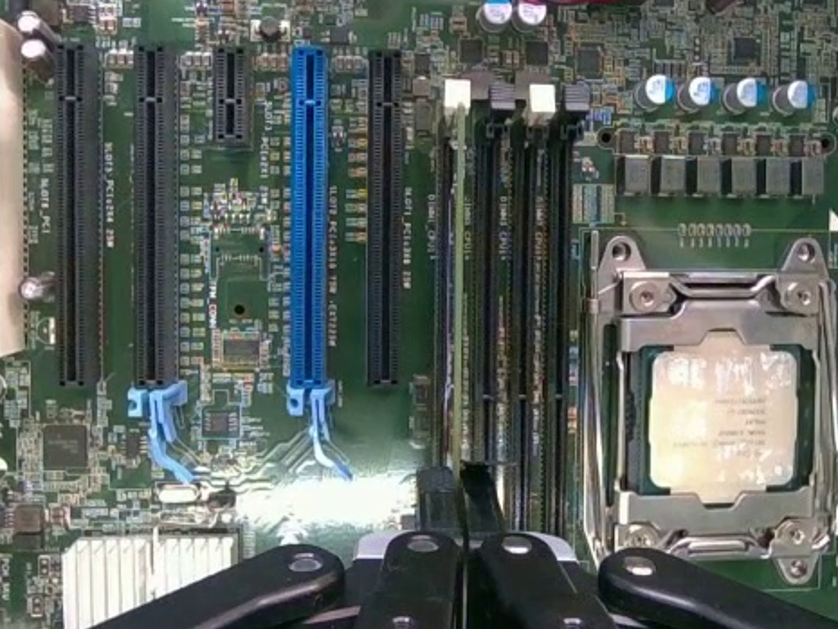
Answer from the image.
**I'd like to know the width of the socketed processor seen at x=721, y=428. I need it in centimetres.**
4.4 centimetres

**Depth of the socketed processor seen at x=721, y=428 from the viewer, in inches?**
7.9 inches

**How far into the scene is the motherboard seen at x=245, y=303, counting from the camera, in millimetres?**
196 millimetres

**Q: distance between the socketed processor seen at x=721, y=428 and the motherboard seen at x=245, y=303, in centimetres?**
13.8 centimetres

